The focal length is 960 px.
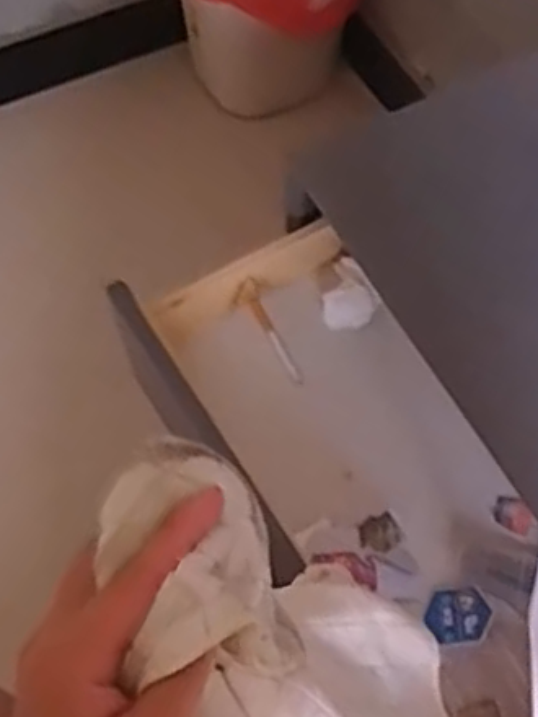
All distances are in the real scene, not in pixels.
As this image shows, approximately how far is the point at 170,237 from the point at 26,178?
0.755 feet

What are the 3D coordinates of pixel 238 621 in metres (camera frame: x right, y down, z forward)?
(-0.011, 0.094, 0.340)

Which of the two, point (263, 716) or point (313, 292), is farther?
point (313, 292)

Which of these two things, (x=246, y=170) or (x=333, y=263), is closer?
(x=333, y=263)

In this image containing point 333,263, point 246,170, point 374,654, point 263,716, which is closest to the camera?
point 263,716

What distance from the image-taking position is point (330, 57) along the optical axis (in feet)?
4.49

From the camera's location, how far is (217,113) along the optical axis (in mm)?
1407

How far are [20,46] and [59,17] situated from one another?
0.229 ft

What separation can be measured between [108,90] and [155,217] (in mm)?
197

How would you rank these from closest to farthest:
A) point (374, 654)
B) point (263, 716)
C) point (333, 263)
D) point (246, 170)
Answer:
point (263, 716) < point (374, 654) < point (333, 263) < point (246, 170)

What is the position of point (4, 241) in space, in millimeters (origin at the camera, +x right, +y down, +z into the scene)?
(-410, -180, 1507)

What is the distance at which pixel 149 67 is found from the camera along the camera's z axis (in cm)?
142.2

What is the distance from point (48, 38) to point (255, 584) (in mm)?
1196

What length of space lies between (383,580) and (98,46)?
3.371ft

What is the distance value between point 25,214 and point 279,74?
45.3 centimetres

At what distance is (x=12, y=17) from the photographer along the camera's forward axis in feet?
4.46

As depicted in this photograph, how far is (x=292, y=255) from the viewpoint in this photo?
820mm

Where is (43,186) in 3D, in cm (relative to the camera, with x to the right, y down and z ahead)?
(-34.0, -25.9, 146.8)

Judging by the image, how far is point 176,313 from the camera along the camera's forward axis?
788 millimetres

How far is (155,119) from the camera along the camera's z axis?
4.680 feet

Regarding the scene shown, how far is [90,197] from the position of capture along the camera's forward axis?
1478mm

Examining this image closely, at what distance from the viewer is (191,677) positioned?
1.072 ft
